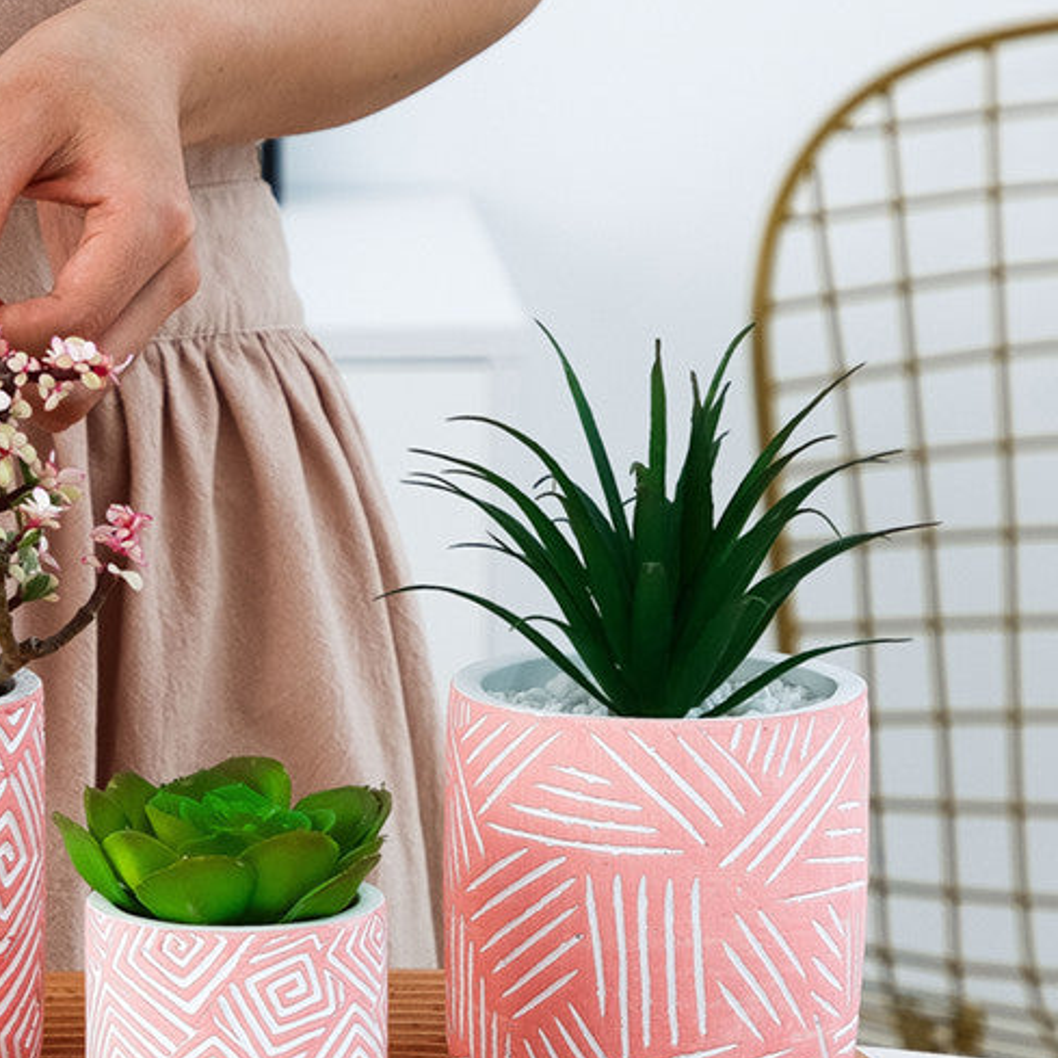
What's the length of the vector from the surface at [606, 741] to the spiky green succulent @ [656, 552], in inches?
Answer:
about 2.4 inches
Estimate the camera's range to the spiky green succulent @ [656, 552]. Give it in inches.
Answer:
about 42.4 inches
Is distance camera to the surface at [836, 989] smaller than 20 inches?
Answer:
no
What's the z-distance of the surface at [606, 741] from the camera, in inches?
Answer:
about 41.6 inches
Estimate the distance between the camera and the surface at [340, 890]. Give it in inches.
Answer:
about 39.6 inches
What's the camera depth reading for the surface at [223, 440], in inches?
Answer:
about 52.9 inches
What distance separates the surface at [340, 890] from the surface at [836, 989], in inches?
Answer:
about 6.5 inches
